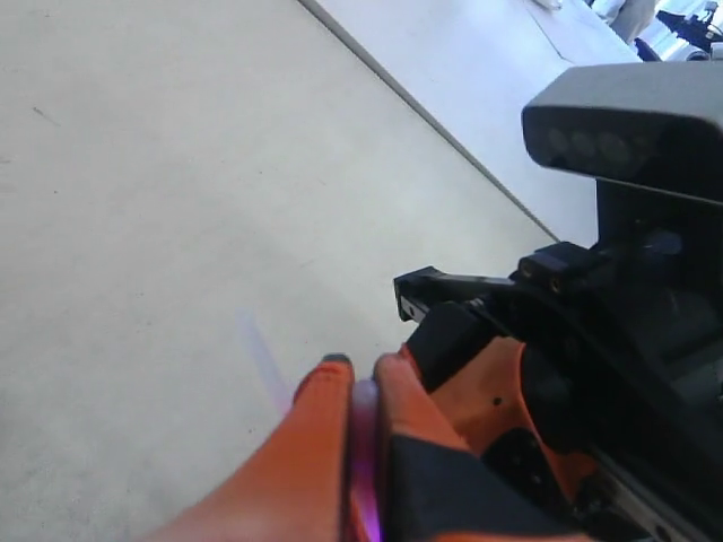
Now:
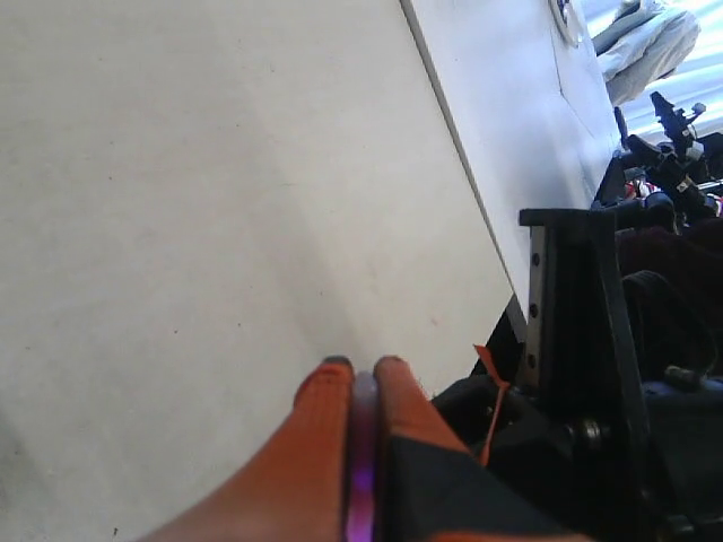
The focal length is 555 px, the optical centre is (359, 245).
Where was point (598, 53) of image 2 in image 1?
[589, 3]
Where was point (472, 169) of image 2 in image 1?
[491, 170]
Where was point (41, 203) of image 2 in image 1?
[104, 368]
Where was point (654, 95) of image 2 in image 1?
[660, 14]
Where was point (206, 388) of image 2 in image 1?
hidden
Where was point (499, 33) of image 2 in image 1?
[472, 35]
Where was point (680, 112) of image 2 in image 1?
[694, 18]
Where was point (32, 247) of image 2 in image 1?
[108, 408]
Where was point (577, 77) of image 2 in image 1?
[574, 34]
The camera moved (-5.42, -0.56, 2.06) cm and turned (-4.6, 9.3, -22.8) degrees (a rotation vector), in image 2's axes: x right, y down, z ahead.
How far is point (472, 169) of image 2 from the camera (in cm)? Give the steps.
Same point in image 1: (491, 170)
Lens distortion: small
Corrected for the turn = (491, 170) rotated by (4.6, -9.3, 22.8) degrees = (429, 167)
Disparity in x = 429 − 472 = -43 px
Pixels from centre = 429 − 359 = 70 px
Depth = (focal length × move right − pixels from centre × move ahead) ÷ disparity = (555 × (-5.42) − 70 × 2.06) ÷ (-43) = (-3008.1 − 144.2) ÷ (-43) = -3152.3 ÷ (-43) = 73.3 cm
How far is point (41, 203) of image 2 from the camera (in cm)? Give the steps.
Same point in image 1: (104, 368)
Lens distortion: small
Corrected for the turn = (104, 368) rotated by (4.6, -9.3, 22.8) degrees = (-33, 196)
Disparity in x = -33 − 41 = -74 px
Pixels from centre = -33 − 359 = -392 px
Depth = (focal length × move right − pixels from centre × move ahead) ÷ disparity = (555 × (-5.42) − (-392) × 2.06) ÷ (-74) = (-3008.1 − (-807.52)) ÷ (-74) = -2200.58 ÷ (-74) = 29.7 cm
